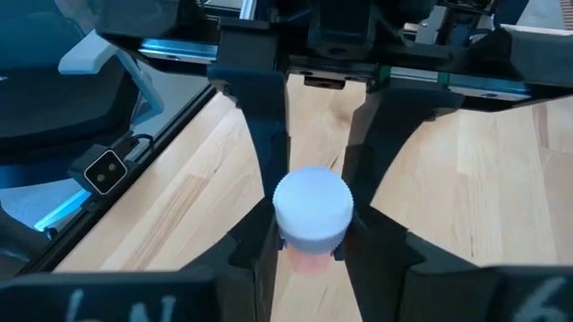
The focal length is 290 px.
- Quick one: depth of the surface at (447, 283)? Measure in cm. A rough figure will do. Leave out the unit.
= 5
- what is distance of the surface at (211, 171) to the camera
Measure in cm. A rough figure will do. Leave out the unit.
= 38
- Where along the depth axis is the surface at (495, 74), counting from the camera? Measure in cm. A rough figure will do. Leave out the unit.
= 11
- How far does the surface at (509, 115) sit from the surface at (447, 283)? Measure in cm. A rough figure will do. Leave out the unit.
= 49
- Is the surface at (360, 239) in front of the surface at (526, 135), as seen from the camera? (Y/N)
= Y
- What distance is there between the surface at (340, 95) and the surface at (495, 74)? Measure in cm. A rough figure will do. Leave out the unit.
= 37
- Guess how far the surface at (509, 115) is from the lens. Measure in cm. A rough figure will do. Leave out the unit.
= 42
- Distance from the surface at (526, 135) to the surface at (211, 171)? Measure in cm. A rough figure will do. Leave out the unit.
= 43
